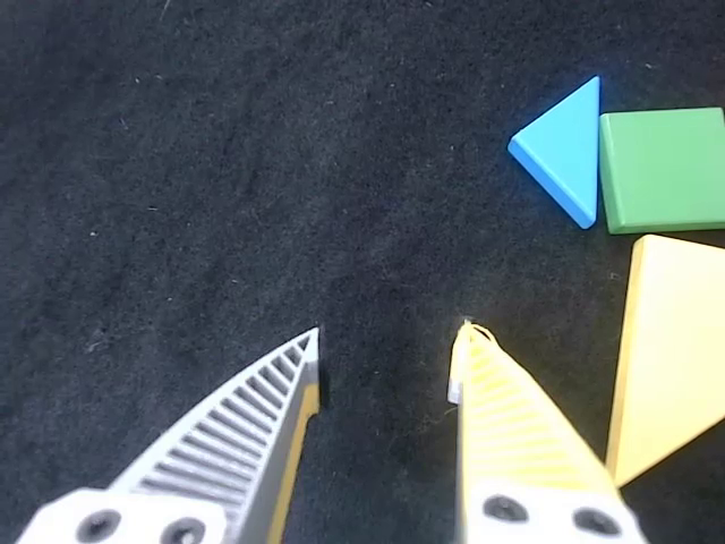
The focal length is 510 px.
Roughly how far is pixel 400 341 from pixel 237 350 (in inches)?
1.86

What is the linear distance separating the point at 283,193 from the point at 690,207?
115mm

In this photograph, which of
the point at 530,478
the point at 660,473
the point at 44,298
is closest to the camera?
the point at 530,478

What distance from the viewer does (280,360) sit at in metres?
0.115

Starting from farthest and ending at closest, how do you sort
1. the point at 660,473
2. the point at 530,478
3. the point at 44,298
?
the point at 44,298
the point at 660,473
the point at 530,478

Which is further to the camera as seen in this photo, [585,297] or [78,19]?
[78,19]

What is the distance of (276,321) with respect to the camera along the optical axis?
0.151 m

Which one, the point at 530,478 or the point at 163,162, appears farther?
the point at 163,162

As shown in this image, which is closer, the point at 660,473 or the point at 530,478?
the point at 530,478

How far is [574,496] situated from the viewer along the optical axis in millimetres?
77

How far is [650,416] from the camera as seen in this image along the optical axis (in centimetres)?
13.2

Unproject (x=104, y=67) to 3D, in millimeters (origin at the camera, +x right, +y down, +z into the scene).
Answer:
(-83, -67, 174)

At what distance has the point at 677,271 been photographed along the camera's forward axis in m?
0.139

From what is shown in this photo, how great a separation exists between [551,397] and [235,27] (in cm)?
15.2

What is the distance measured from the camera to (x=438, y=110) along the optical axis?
0.531 ft

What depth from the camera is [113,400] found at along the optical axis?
0.149 meters

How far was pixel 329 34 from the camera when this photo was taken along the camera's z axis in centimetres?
17.1

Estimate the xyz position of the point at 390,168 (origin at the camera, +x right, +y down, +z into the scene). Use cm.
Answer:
(1.2, -3.0, 15.8)

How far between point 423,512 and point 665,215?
0.103 m

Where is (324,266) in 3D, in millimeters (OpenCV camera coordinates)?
(-8, 0, 153)

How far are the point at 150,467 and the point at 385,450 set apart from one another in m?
0.072

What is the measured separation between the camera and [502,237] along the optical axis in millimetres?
151

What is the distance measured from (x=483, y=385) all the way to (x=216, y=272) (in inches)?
3.34
